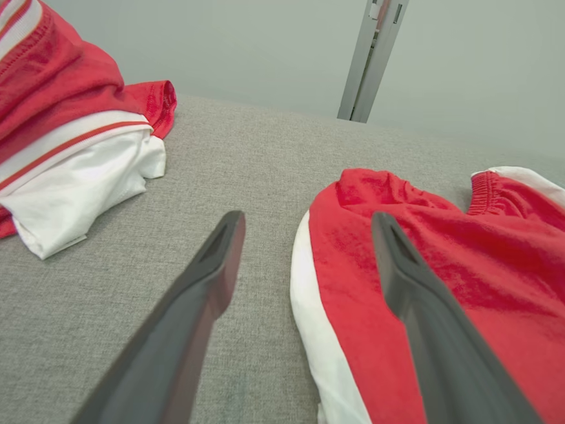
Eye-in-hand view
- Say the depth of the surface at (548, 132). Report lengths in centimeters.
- ~75.6 centimeters
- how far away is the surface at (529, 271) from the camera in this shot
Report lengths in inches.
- ~7.6 inches
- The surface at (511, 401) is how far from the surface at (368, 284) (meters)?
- ~0.143 meters
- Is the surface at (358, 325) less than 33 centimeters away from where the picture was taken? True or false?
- true
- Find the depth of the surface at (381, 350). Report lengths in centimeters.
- ~16.5 centimeters
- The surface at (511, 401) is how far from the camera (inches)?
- ~2.0 inches
